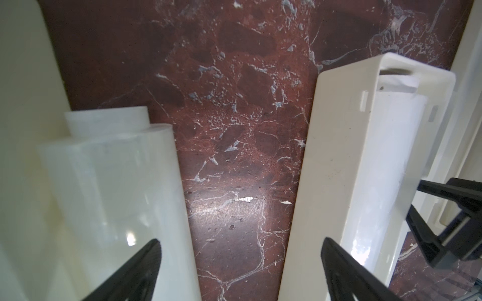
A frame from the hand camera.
Distance from the claw tips to the plastic wrap roll at 114,174 is estimated at 7.6 centimetres.
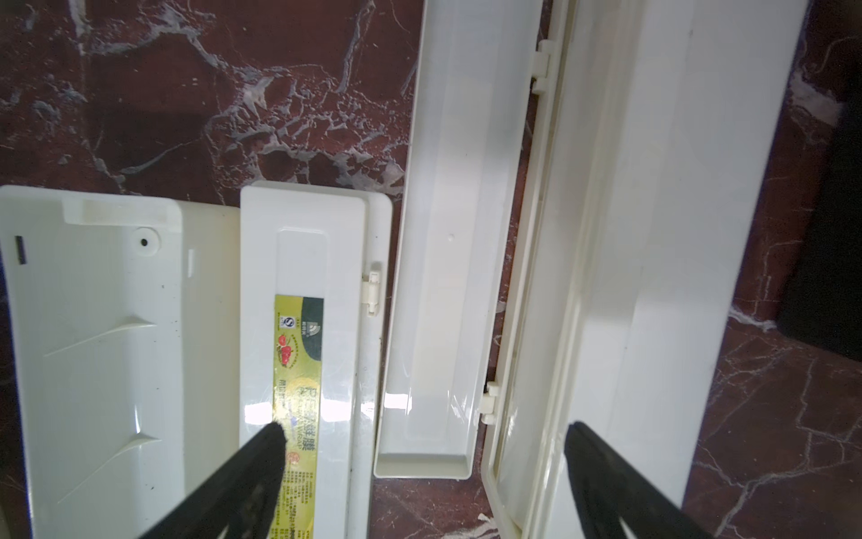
Distance from the claw tips to the yellow-green label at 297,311 is estimated at 12.7 centimetres.
